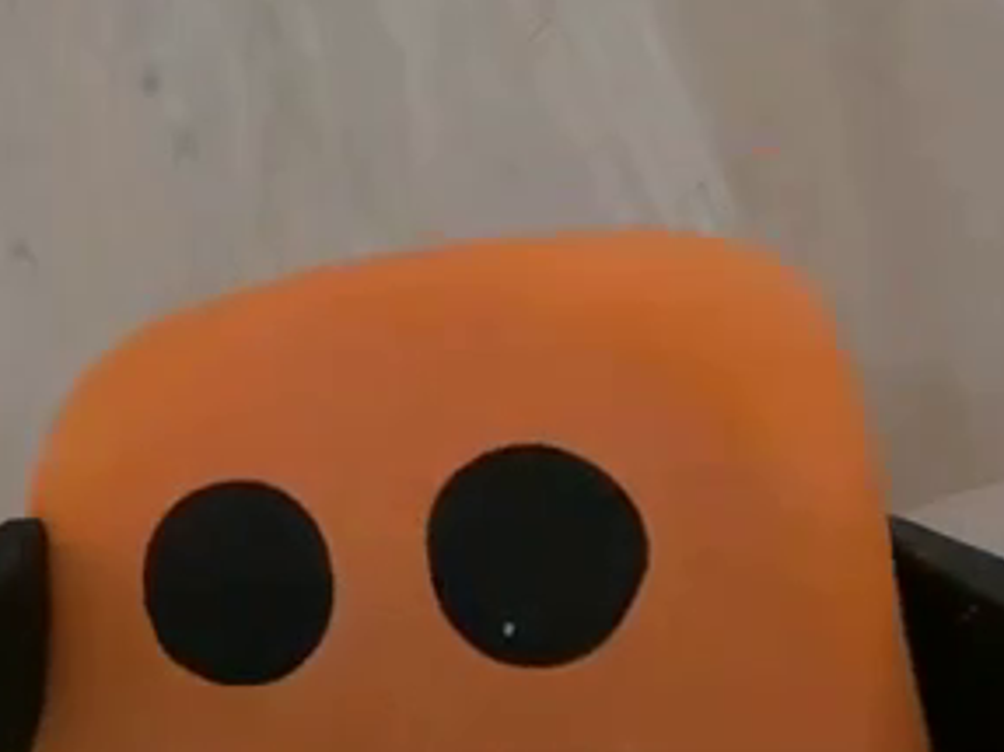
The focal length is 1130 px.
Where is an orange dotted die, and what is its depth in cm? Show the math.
Location: (484, 732)
Edge pixels: (54, 613), (897, 613)
Size in the image = 897 - 54 = 843 px
True size ≈ 6.5 cm
Distance from the camera = focal length × true size / size in the image = 1130 × 6.5 / 843 = 8.7 cm
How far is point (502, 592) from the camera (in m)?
0.084
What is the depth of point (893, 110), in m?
0.147
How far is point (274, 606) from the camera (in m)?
0.089
